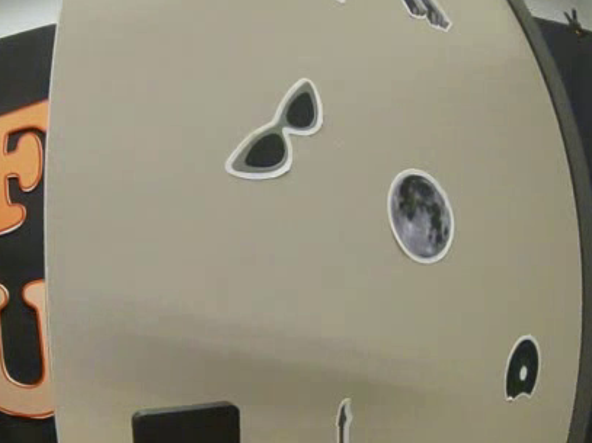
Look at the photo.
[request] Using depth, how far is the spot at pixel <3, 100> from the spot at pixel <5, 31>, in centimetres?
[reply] 32.0 cm.
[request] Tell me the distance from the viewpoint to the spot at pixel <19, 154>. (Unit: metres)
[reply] 0.860 m.
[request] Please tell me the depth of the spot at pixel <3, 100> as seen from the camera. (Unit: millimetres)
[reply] 887 mm.
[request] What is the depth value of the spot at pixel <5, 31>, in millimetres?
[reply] 994 mm.
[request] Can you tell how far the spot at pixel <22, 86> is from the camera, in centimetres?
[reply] 90.0 cm.
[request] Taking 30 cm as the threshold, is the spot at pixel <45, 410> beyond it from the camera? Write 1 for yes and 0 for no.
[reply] 1
